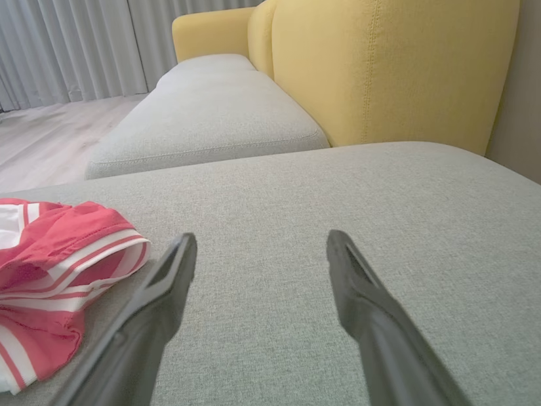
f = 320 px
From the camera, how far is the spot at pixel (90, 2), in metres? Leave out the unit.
3.149
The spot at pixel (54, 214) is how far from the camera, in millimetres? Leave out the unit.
266
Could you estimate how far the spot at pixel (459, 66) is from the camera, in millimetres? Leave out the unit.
609
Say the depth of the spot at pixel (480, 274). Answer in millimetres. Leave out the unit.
252
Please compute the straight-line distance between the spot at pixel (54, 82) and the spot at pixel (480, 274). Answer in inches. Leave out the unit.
168.1
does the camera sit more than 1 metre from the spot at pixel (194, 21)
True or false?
true
